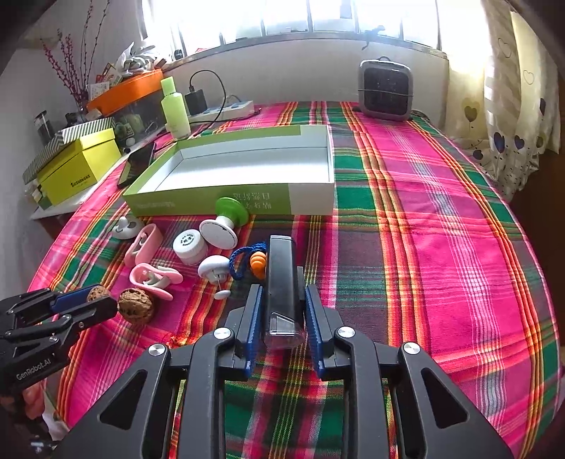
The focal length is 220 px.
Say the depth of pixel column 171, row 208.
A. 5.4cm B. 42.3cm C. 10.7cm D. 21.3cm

D.

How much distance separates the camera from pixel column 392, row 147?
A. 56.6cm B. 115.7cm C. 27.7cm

C.

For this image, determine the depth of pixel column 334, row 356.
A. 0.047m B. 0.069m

B.

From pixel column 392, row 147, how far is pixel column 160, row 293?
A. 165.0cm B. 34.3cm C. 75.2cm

B.

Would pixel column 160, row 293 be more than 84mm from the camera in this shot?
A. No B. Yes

B.

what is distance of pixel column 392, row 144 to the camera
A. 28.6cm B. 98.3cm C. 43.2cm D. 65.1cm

A.

